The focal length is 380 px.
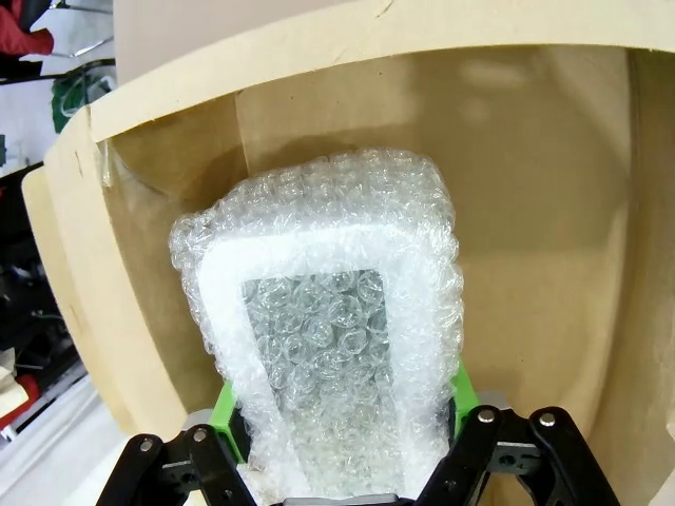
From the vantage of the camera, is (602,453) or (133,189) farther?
(602,453)

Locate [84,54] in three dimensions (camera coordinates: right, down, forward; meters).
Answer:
(-1.076, -0.859, 1.185)

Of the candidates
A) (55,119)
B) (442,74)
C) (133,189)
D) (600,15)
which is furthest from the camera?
(55,119)

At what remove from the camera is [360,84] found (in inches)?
5.85

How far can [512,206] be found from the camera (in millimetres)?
150

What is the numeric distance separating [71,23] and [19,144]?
749mm

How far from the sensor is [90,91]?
3.453 feet

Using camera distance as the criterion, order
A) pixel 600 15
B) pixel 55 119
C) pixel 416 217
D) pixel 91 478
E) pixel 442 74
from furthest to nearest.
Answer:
pixel 55 119
pixel 91 478
pixel 442 74
pixel 416 217
pixel 600 15

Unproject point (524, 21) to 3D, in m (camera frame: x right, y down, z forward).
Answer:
(0.033, -0.042, 0.054)

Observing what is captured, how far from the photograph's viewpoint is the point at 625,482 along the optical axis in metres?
0.115

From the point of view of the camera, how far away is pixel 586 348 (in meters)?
0.161

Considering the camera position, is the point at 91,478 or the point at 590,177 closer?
the point at 590,177

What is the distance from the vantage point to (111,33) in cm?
111.1

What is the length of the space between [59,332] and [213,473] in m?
2.457

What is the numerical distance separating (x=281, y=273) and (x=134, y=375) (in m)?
0.114

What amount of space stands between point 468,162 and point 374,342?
0.292ft

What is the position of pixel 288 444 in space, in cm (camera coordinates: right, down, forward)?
(-1.8, 6.3, 11.9)

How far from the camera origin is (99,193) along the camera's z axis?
10.6 cm

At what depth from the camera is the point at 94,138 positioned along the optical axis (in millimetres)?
95

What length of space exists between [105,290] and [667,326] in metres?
0.217

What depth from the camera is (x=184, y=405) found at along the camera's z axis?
0.445 feet

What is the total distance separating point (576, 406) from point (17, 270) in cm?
266.1
